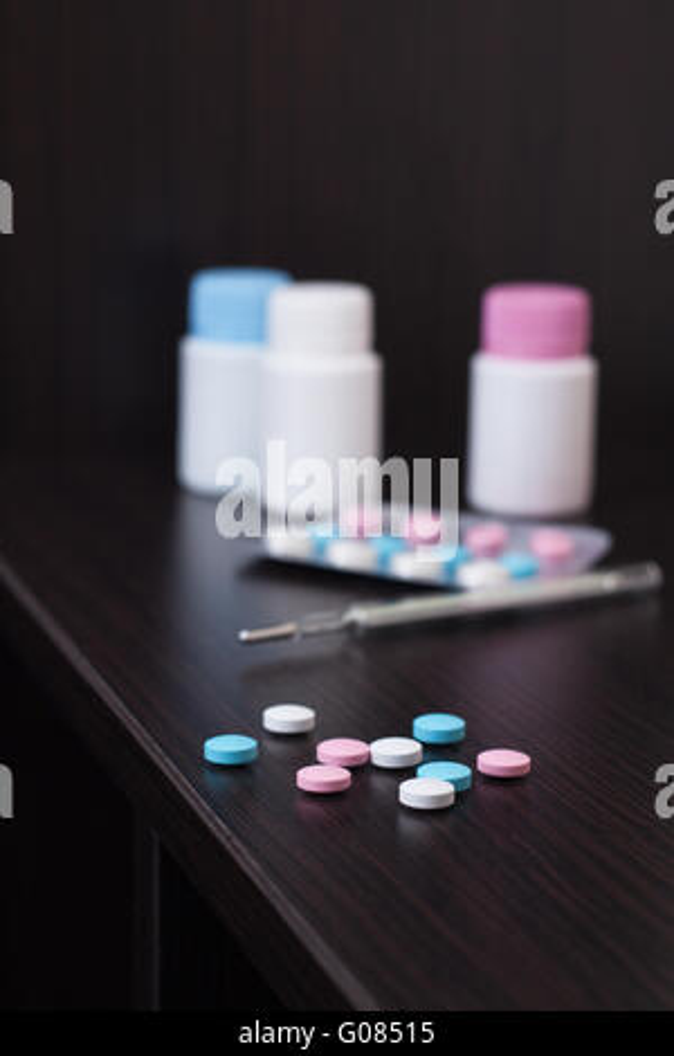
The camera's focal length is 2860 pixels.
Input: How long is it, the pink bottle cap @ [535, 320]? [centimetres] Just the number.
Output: 3.4
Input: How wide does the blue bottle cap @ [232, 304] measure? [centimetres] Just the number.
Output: 3.5
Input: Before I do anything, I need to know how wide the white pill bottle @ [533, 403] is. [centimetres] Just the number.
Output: 4.0
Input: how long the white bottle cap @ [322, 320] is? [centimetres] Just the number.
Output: 3.3
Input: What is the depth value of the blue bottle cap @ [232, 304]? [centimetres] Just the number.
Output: 94.1
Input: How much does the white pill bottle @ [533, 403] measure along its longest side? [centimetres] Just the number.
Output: 7.6
